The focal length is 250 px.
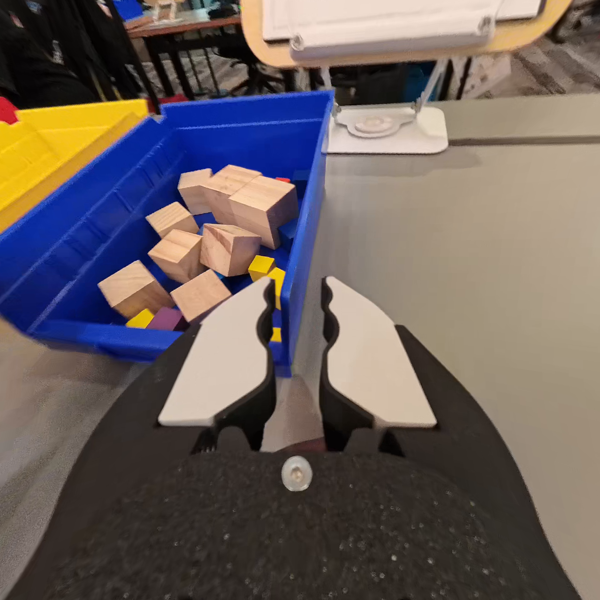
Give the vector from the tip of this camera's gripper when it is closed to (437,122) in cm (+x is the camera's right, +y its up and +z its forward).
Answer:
(22.8, 28.3, 27.3)

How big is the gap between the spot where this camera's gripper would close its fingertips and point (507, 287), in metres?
0.201

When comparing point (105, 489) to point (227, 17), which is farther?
point (227, 17)

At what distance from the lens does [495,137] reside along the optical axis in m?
0.375

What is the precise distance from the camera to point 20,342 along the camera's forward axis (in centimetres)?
24.7

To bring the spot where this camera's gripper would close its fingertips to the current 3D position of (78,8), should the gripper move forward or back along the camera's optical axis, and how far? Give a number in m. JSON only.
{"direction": "forward", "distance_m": 0.761}

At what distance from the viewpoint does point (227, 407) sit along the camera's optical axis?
6.5cm

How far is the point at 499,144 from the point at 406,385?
0.464 meters

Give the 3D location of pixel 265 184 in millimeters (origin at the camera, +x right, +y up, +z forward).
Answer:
(-37, 124, 269)

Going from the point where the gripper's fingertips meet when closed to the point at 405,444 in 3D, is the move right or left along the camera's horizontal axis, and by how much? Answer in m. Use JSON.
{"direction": "right", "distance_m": 0.025}

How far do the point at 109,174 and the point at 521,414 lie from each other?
1.286 feet

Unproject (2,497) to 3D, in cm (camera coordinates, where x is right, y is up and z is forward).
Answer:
(-20.1, -13.4, 17.0)

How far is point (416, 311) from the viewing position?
8.65 inches

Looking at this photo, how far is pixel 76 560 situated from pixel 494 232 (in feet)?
1.134

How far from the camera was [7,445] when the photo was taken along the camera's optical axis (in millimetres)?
190

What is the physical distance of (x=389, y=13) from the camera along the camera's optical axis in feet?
0.876

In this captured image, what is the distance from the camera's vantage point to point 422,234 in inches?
10.81

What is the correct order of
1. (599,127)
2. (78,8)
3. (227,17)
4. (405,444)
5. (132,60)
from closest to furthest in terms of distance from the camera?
(405,444) < (599,127) < (132,60) < (78,8) < (227,17)

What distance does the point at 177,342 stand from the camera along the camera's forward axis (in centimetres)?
8.5

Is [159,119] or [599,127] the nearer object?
[159,119]

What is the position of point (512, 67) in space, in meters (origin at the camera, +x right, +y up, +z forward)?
(2.010, 2.196, 2.379)

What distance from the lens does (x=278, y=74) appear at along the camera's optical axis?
2735 mm

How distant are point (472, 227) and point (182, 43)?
2.710 m

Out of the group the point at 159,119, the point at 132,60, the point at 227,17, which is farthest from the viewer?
the point at 227,17

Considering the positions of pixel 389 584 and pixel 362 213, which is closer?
pixel 389 584

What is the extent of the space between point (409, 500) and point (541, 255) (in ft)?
0.971

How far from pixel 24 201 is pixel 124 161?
0.091 m
